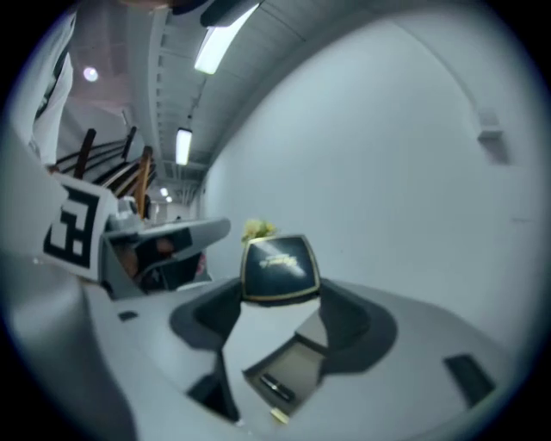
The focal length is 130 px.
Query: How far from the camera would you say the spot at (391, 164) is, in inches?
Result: 12.1
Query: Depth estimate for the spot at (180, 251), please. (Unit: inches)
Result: 4.1
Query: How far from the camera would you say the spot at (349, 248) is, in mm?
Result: 413
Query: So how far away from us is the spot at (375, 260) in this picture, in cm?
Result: 33.9
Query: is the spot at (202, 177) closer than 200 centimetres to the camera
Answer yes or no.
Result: No.
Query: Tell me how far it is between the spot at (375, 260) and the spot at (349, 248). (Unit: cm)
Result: 9.8
